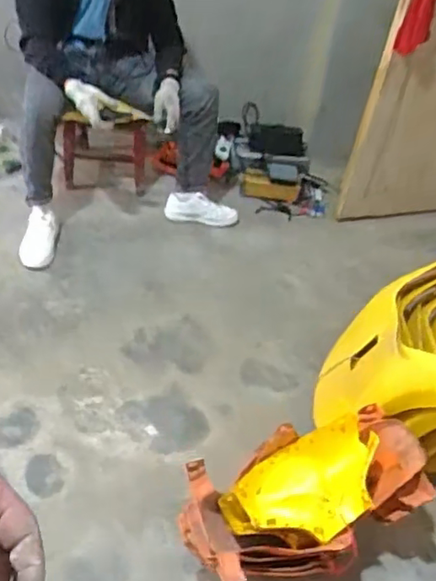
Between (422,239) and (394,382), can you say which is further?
(422,239)

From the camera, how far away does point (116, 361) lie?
156.5 centimetres

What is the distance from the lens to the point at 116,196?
2.128 meters

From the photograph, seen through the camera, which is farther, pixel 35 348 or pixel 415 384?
pixel 35 348

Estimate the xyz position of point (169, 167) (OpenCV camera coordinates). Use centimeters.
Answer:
(-18.8, -47.0, 227.2)

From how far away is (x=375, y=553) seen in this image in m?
1.283

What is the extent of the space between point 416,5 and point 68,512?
159.1 centimetres

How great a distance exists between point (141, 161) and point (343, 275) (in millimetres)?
852

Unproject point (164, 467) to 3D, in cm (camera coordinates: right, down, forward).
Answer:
(-12.4, 40.2, 135.1)

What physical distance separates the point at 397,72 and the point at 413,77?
6.2 centimetres

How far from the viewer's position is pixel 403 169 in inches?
85.48

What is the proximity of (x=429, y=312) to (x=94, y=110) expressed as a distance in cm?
109.2

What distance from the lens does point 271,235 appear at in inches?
82.47

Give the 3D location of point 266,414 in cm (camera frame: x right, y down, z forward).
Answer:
(12.3, 31.5, 152.7)

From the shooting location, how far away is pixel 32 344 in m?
1.598

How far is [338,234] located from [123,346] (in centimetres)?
92.1

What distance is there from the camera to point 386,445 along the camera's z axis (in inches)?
47.04

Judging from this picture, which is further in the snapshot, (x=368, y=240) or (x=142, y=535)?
(x=368, y=240)

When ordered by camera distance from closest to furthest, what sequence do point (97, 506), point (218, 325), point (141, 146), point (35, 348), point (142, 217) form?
point (97, 506), point (35, 348), point (218, 325), point (142, 217), point (141, 146)

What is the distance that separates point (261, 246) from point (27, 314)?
0.813 meters

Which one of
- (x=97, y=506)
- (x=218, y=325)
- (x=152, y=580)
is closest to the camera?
(x=152, y=580)

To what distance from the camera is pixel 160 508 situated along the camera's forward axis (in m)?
1.278

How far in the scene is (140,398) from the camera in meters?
1.480
